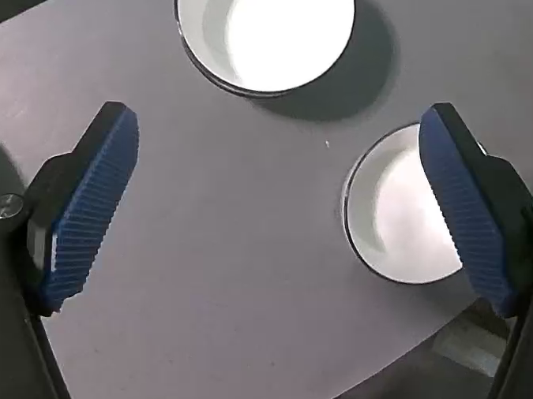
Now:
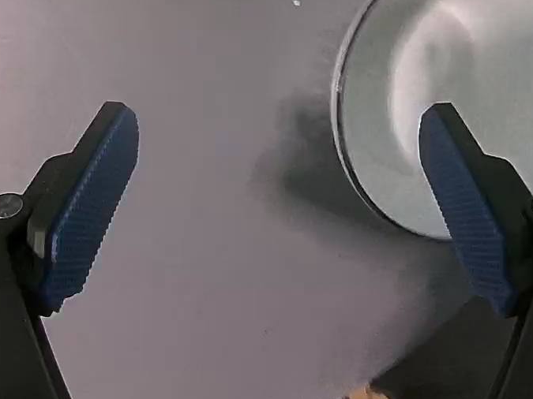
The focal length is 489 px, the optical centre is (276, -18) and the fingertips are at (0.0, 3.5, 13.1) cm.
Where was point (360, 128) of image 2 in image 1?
[360, 221]
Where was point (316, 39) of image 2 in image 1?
[336, 172]
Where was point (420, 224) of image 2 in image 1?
[402, 277]
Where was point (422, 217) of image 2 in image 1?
[403, 274]
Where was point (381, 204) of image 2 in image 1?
[373, 265]
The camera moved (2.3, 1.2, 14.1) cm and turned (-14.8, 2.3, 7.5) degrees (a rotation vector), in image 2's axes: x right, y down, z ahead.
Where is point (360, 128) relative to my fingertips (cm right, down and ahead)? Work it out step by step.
Same point in image 1: (360, 221)
Lens distortion: too large to triangulate
Depth ≈ 18.9 cm
Right of the camera ≈ 3.4 cm
Down from the camera ≈ 5.9 cm
From the fingertips = (right, down, depth) − fingertips = (3.4, 5.9, 18.9) − (0.0, 3.5, 13.1) = (3.4, 2.4, 5.8) cm
Between the fingers? no
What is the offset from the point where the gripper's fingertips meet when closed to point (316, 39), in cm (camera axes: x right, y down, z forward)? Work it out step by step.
Same point in image 1: (336, 172)
Lens distortion: too large to triangulate
Depth ≈ 20.9 cm
Right of the camera = (x − centre x) × depth / focal length = (316 − 276) × 20.9 / 489 = 1.7 cm
Down from the camera = (y − centre y) × depth / focal length = (39 − (-18)) × 20.9 / 489 = 2.4 cm
From the fingertips = (right, down, depth) − fingertips = (1.7, 2.4, 20.9) − (0.0, 3.5, 13.1) = (1.7, -1.1, 7.8) cm
Between the fingers? no
